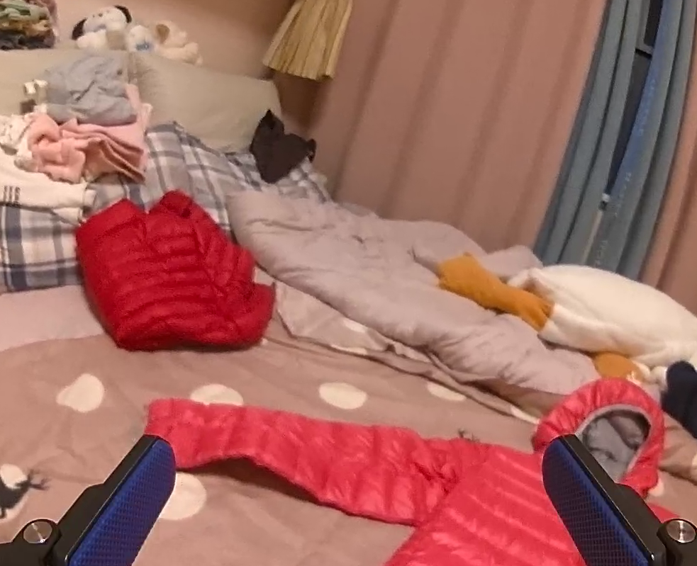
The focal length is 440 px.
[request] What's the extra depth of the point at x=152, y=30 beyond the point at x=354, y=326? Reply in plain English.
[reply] About 275 mm further away.
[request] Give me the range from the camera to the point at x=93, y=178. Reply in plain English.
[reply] It's roughly 673 mm from the lens.
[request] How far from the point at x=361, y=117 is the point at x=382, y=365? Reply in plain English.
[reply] ~1071 mm
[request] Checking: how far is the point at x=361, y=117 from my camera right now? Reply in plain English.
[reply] It's 1450 mm away.
